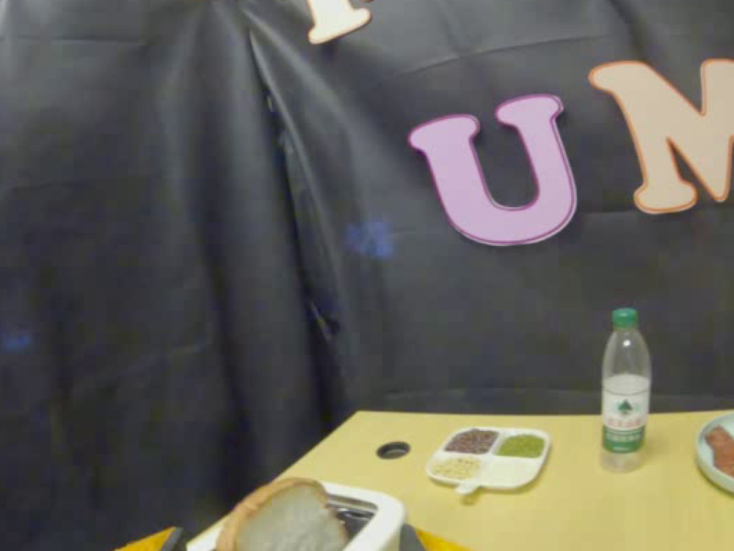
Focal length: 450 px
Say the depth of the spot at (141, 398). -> around 27.0 inches
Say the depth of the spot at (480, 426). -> around 29.6 inches
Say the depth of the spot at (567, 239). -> around 32.7 inches
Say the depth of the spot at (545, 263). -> around 33.9 inches
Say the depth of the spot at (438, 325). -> around 38.8 inches
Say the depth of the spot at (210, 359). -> around 32.1 inches
